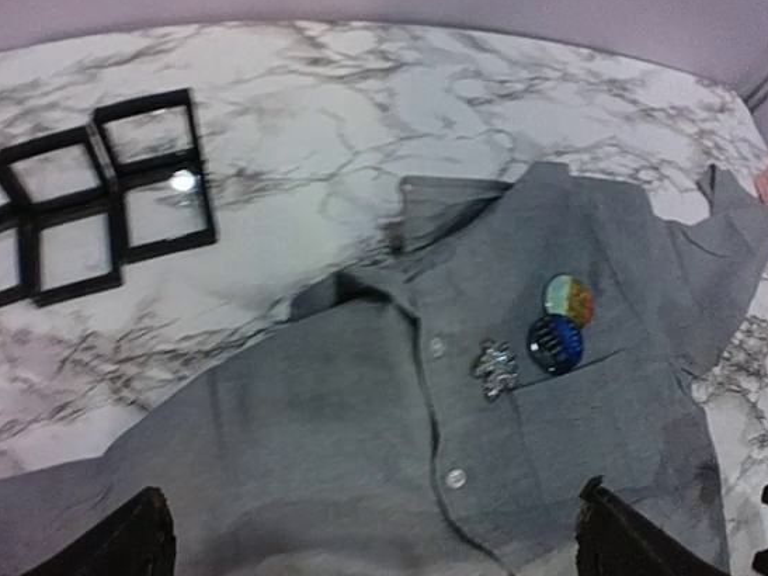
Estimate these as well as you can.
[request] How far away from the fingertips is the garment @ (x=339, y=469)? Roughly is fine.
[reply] The gap is 18 cm.
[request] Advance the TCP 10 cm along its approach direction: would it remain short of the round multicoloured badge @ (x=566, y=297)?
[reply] yes
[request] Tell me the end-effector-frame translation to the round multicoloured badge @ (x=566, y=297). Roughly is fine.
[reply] You'd move 14 cm to the right, 7 cm down and 24 cm forward.
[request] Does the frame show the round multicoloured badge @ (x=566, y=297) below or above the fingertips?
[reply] The round multicoloured badge @ (x=566, y=297) appears above the fingertips in the frame.
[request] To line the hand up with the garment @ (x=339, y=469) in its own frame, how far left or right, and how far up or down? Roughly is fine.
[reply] The in-plane displacement from the gripper axis to the garment @ (x=339, y=469) amounts to 2 cm to the left and 13 cm down.
